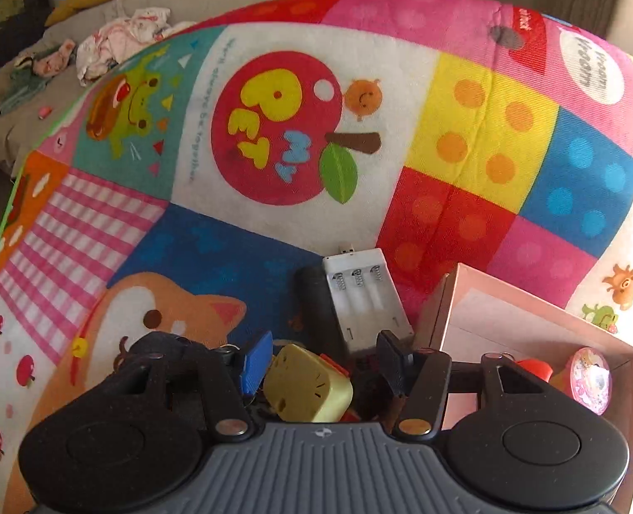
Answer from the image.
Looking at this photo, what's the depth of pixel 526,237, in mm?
212 mm
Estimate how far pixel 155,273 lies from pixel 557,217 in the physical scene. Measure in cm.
33.6 cm
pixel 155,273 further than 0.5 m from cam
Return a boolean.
false
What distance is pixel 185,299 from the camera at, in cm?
22.8 cm
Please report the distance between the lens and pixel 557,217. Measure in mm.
192 mm
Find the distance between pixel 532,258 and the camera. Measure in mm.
218 mm
